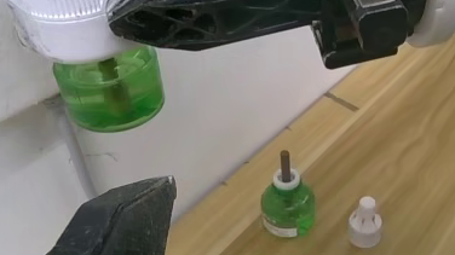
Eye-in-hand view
Prompt: what depth is the green bottle at (108, 88) at
(A) 193.7 centimeters
(B) 42.2 centimeters
(C) 19.7 centimeters
(D) 90.4 centimeters
Response: (C) 19.7 centimeters

Prompt: What does the small white cap at (364, 221) measure across?
(A) 2.5 centimeters
(B) 1.3 centimeters
Response: (A) 2.5 centimeters

Prompt: Could you tell me how far apart the green bottle at (108, 88) and the small white cap at (364, 221) really are?
(A) 23.4 centimeters
(B) 11.9 centimeters
Response: (A) 23.4 centimeters

